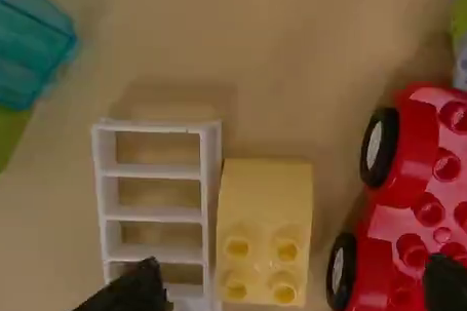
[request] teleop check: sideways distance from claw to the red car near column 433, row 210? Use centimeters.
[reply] 4.6 centimeters to the right
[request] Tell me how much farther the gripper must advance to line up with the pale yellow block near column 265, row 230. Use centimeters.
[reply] 3.7 centimeters
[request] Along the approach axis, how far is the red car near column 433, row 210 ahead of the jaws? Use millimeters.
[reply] 38 millimeters
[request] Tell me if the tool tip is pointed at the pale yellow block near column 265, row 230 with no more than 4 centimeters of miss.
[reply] yes
